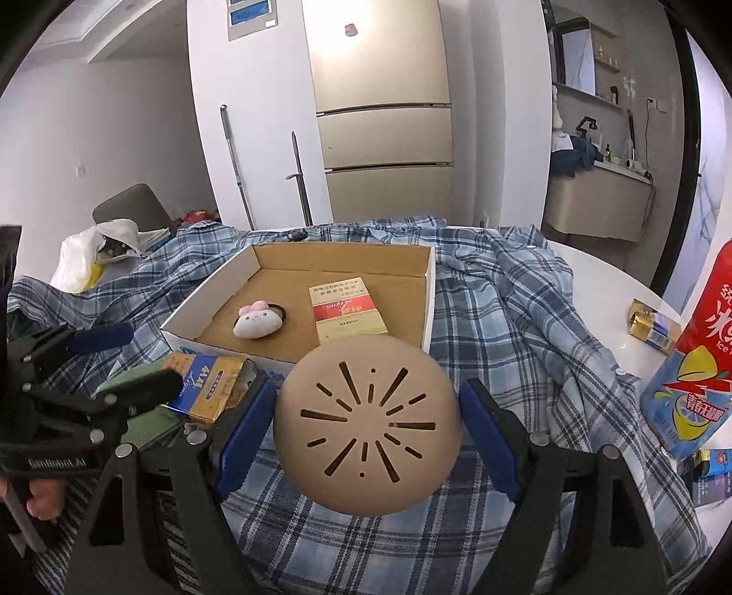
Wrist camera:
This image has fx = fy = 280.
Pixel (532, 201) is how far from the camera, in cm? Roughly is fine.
about 109 centimeters
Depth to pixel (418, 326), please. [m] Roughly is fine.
about 0.26 meters
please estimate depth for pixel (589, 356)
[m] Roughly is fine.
about 0.15 meters
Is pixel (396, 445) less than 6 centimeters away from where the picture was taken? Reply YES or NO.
NO
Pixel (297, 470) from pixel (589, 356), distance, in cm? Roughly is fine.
about 20 centimeters
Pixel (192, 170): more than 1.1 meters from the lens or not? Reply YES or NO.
YES
